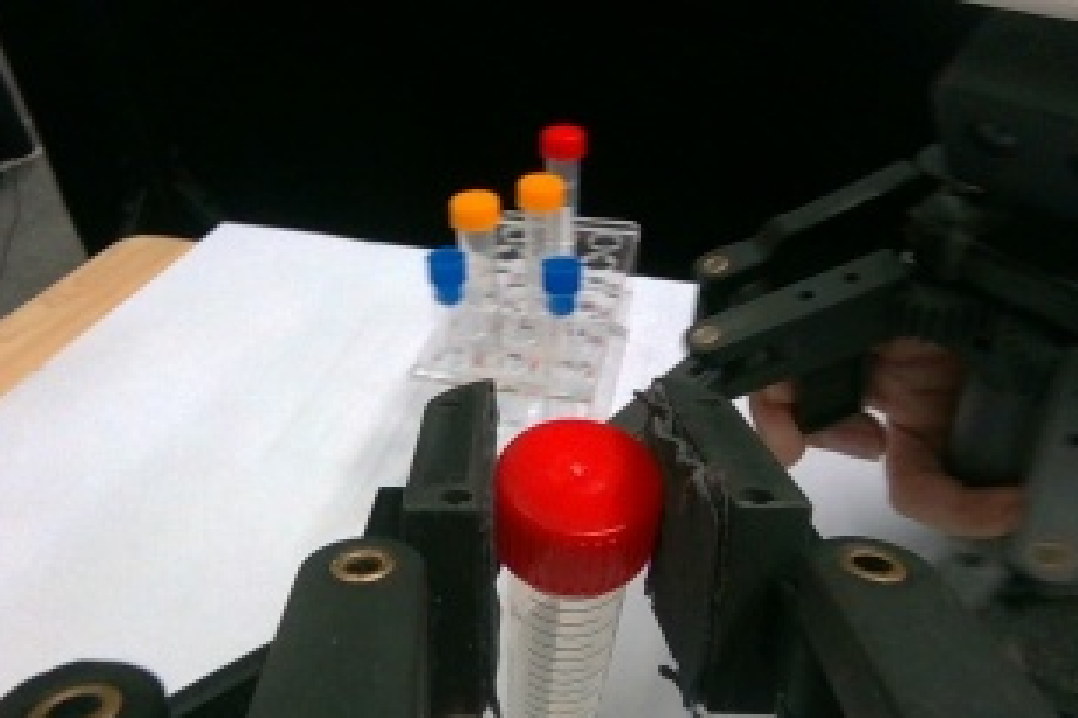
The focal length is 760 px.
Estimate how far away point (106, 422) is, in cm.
41.4
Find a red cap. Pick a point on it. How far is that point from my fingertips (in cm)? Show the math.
Where the fingertips would meet: pixel (564, 472), depth ≈ 11.4 cm
Red cap: pixel (579, 492), depth ≈ 8.5 cm
Ahead = object depth - fingertip depth = 8.5 - 11.4 = -2.9 cm
Right of the fingertips ≈ -0.1 cm
Down from the fingertips ≈ 0.0 cm
Distance = √(ahead² + right² + down²) = √((-2.9)² + (-0.1)² + 0.0²) = 2.9 cm
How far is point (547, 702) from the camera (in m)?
0.11
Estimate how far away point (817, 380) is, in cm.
19.1
